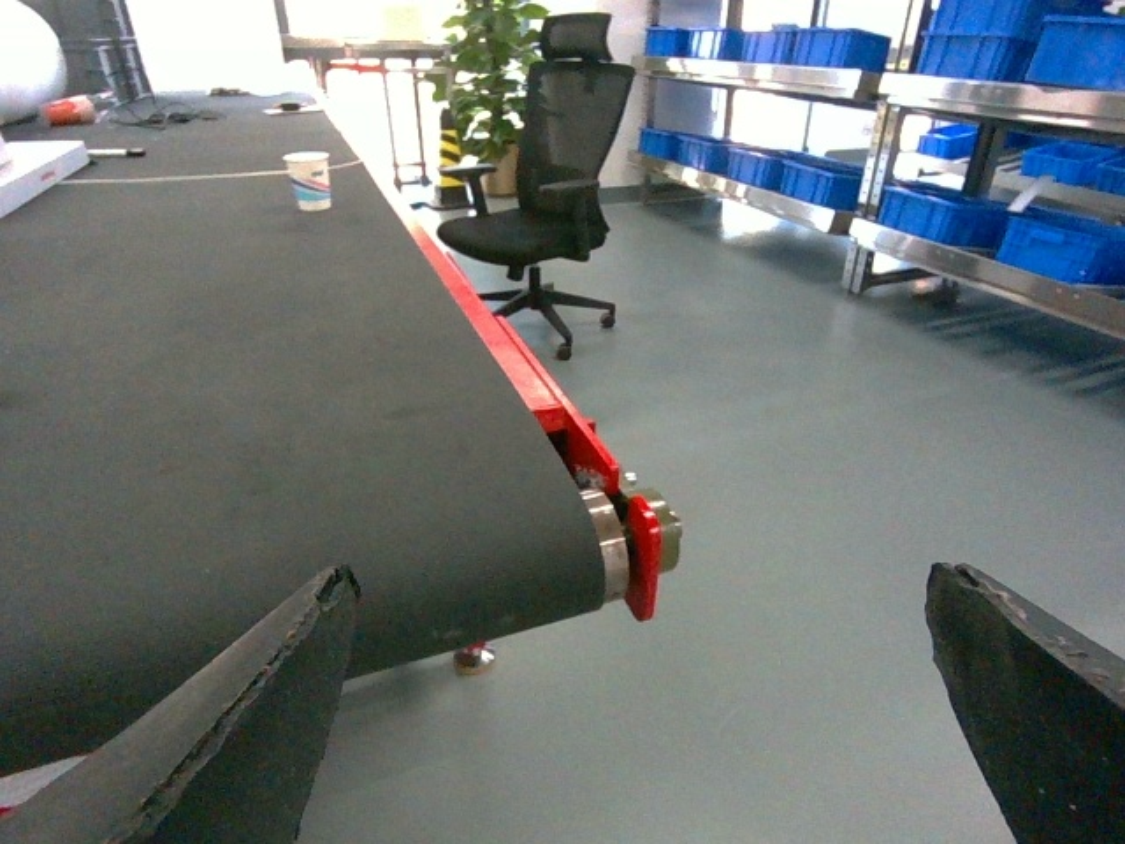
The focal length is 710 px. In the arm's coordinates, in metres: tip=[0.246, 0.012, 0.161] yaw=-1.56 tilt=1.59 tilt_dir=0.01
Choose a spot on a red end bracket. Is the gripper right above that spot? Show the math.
Red end bracket: pixel (645, 554)
Spot straight below the gripper: below the image
Offset right in the image ≈ 0.040 m
Offset up in the image ≈ 0.316 m
Image right, in the arm's axes = (cos(yaw), sin(yaw)) = (cos(-1.56), sin(-1.56)) = (0.011, -1.000)
Image up, in the arm's axes = (-sin(yaw), cos(yaw)) = (1.000, 0.011)
Move = offset right · image right + offset up · image up = 0.040 · (0.011, -1.000) + 0.316 · (1.000, 0.011) = (0.316, -0.037) m
Goal = tip + move = (0.246, 0.012) + (0.316, -0.037) = (0.562, -0.025) m
Distance to move = √(0.316² + (-0.037)²) = 0.318 m
Lined up (within 0.02 m)? 0.318 ≥ 0.02, so no
